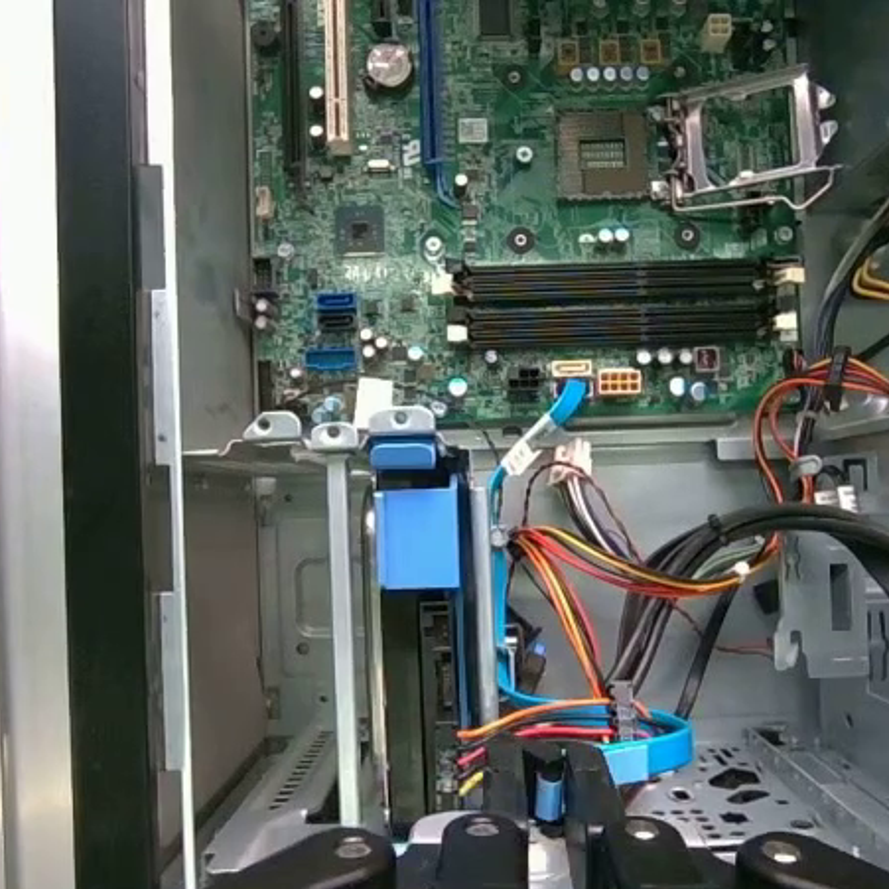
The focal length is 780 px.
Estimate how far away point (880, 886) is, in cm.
9.8
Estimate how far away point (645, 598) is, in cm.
31.4
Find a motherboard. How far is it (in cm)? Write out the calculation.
Location: (476, 241)
Endpoints: (255, 212), (795, 212)
Size in pixels = 795 - 255 = 540 px
Real size ≈ 24.7 cm
Depth = focal length × real size / size in pixels = 780 × 24.7 / 540 = 35.7 cm
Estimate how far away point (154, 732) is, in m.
0.20
